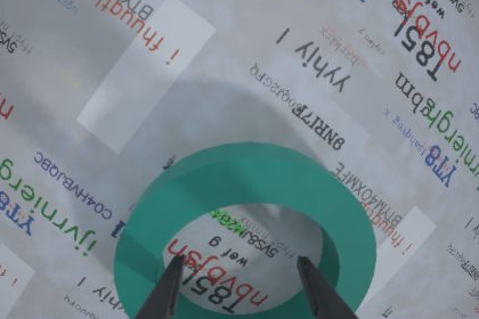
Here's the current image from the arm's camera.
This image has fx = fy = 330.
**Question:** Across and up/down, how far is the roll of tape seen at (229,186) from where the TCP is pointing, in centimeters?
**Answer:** 0.6 left, then 4.3 up

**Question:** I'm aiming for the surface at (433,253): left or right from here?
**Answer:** right

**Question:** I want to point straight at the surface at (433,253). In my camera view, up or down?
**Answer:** down

